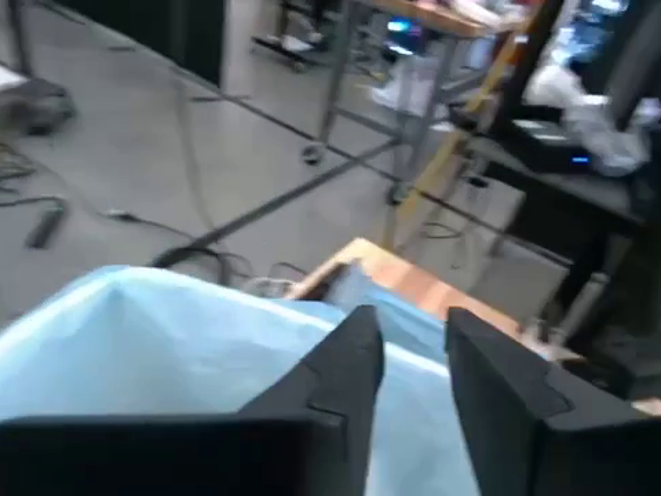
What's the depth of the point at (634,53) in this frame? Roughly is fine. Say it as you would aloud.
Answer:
Sixty-nine centimetres.
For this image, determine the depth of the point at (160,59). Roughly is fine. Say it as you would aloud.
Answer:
Three hundred sixty-three centimetres.
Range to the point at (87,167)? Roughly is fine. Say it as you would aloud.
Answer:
Two hundred thirty-one centimetres.
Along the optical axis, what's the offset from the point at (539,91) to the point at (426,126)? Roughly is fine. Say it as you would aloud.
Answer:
One hundred thirty-nine centimetres.
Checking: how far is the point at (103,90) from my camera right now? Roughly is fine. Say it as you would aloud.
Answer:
Three hundred two centimetres.
